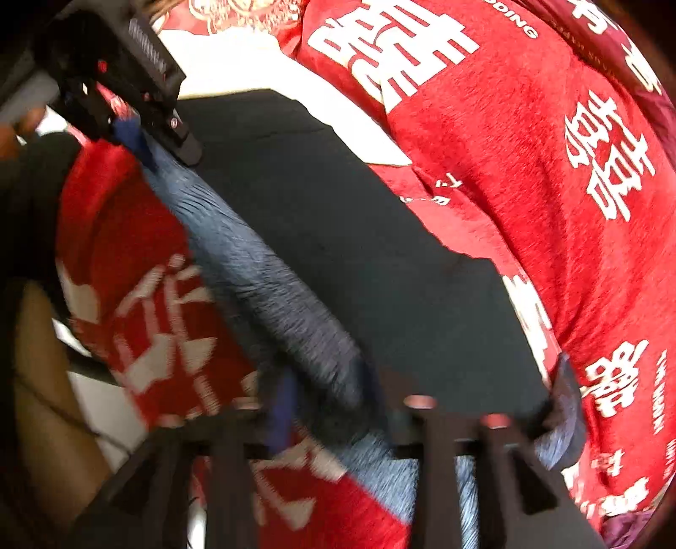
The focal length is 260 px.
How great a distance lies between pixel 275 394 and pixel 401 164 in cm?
43.5

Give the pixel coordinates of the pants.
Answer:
(338, 254)

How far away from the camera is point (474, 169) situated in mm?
408

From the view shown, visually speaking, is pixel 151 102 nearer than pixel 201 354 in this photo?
Yes

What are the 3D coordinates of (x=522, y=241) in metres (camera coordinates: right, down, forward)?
(0.356, -0.085, 0.390)

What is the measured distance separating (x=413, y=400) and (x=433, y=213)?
352 mm

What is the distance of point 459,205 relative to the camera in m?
0.429

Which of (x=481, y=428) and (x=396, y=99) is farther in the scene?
(x=396, y=99)

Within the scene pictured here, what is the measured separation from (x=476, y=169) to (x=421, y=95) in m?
0.193

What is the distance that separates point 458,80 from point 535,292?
0.458 meters

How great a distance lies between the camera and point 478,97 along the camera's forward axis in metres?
0.351

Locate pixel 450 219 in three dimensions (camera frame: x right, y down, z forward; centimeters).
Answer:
(18.7, -10.8, 37.8)

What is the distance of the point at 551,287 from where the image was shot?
0.371m

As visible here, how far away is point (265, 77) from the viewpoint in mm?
347

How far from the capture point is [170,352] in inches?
5.52

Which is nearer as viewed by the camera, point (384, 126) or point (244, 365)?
point (244, 365)

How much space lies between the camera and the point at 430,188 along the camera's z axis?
1.446ft

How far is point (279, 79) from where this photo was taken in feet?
1.187
